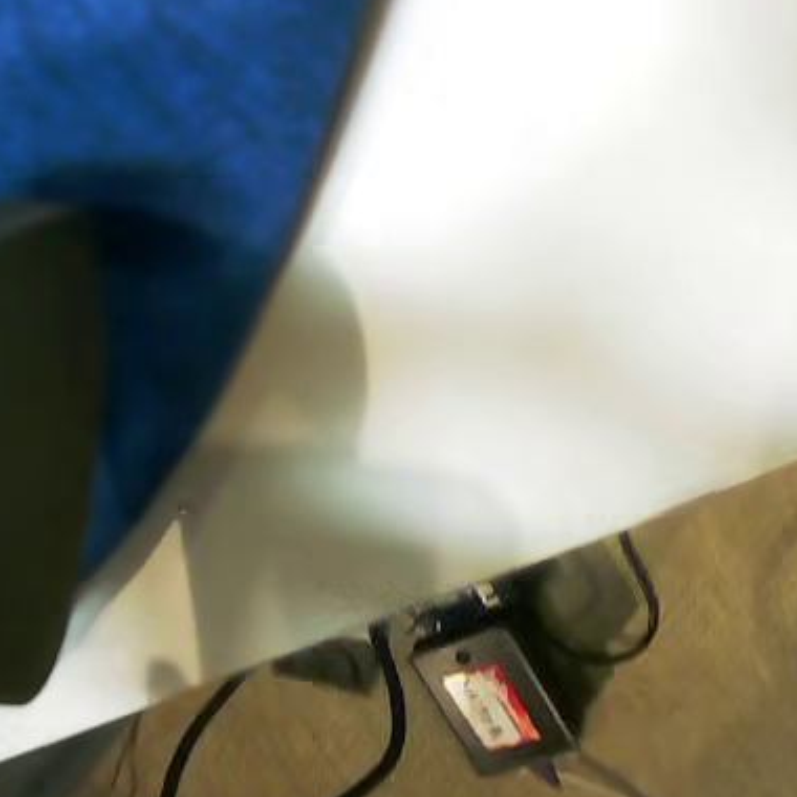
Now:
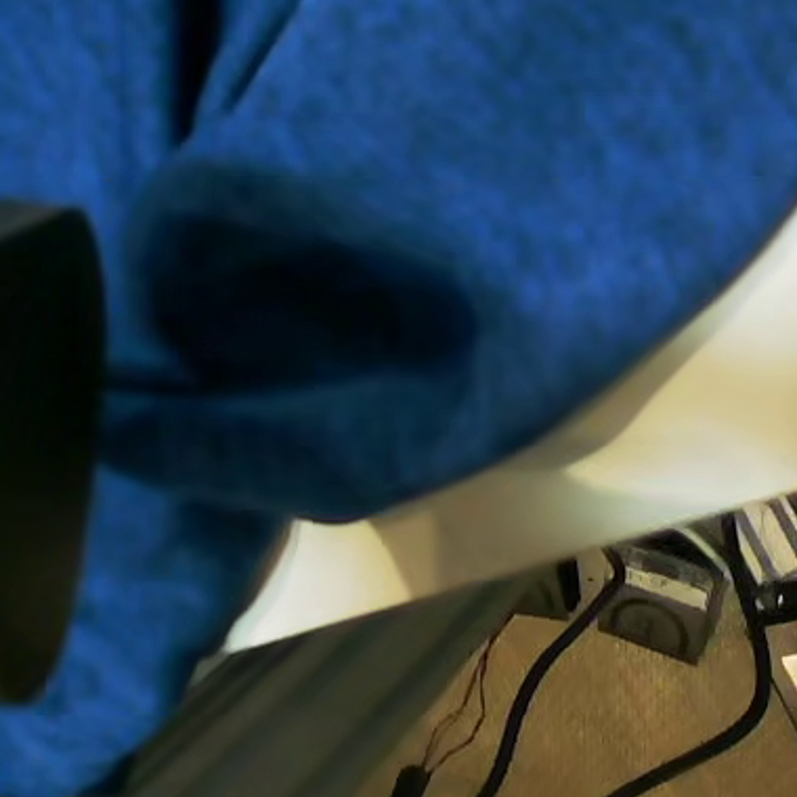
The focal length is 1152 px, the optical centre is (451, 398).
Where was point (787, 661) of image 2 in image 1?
[448, 683]
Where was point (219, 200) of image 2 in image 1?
out of view
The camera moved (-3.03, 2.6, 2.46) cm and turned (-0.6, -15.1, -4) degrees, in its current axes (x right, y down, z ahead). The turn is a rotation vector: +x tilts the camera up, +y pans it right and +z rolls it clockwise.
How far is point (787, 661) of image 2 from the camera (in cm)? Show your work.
In image 1: (448, 683)
Lens distortion: small
Corrected for the turn = (448, 683) rotated by (0.6, 15.1, 4) degrees = (737, 689)
Disparity in x = 737 - 787 = -50 px
Pixels from centre = 737 - 451 = 286 px
Depth = (focal length * move right - pixels from centre * move ahead) / disparity = (1152 * (-3.03) - 286 * 2.46) / (-50) = (-3490.56 - 703.56) / (-50) = -4194.12 / (-50) = 83.9 cm
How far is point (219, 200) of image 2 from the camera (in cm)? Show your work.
In image 1: out of view, so can't triangulate
Depth ~ 10.6 cm
